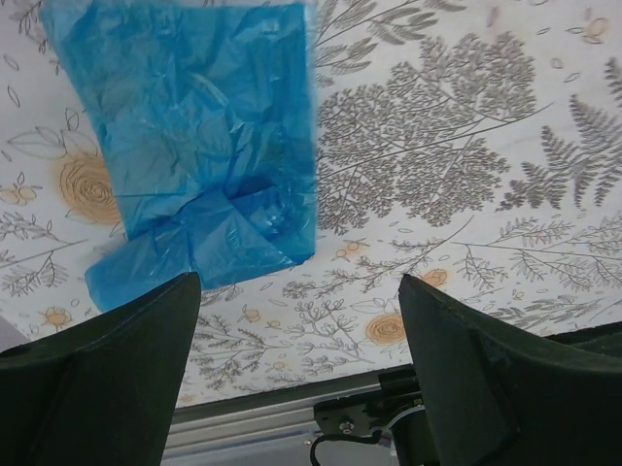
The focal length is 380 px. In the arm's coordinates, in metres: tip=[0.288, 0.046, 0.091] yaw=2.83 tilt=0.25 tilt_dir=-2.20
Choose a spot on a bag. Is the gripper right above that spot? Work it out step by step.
Bag: pixel (199, 146)
Spot straight below the gripper: (291, 195)
Gap right in the picture ≈ -0.045 m
Gap up in the picture ≈ 0.026 m
Picture right, in the arm's axes = (cos(yaw), sin(yaw)) = (cos(2.83), sin(2.83)) = (-0.952, 0.307)
Picture up, in the arm's axes = (-sin(yaw), cos(yaw)) = (-0.307, -0.952)
Move = gap right · picture right + gap up · picture up = -0.045 · (-0.952, 0.307) + 0.026 · (-0.307, -0.952) = (0.035, -0.039) m
Goal = tip + move = (0.288, 0.046) + (0.035, -0.039) = (0.323, 0.007) m
Length of the move = √(0.035² + (-0.039)²) = 0.052 m
Lined up (within 0.02 m)? 0.052 ≥ 0.02, so no
